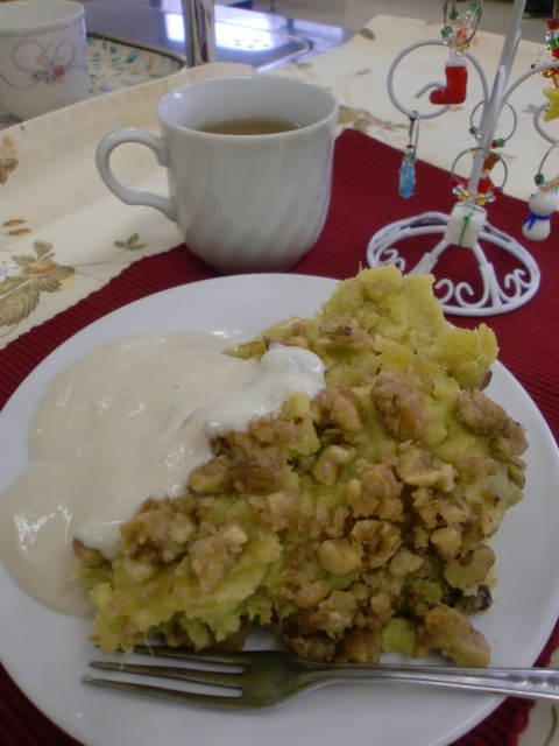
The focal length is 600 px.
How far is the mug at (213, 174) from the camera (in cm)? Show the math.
Endpoints: (98, 172), (332, 172)
Real span ≈ 12.3 cm
Span in pixels = 332 − 98 = 234 px
Distance = focal length × real span ÷ span in pixels = 600 × 12.3 ÷ 234 = 31.5 cm
